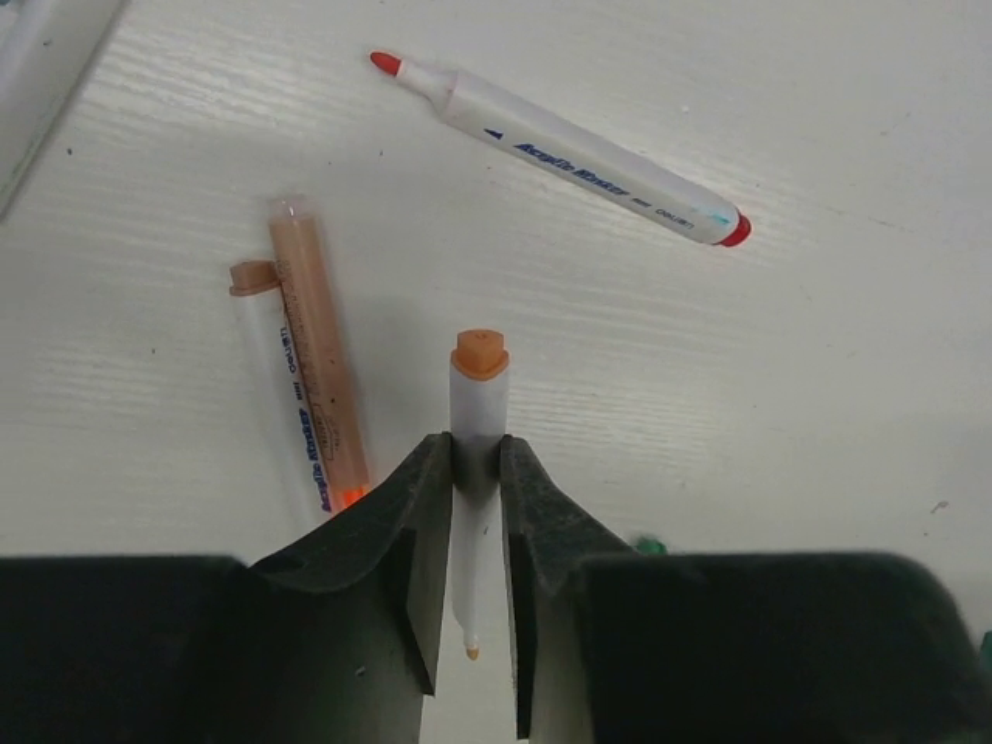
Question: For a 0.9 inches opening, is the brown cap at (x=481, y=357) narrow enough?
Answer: yes

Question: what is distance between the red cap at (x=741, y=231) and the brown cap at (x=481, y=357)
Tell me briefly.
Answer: About 3.6 inches apart.

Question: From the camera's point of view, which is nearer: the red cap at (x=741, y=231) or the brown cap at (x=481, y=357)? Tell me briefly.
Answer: The brown cap.

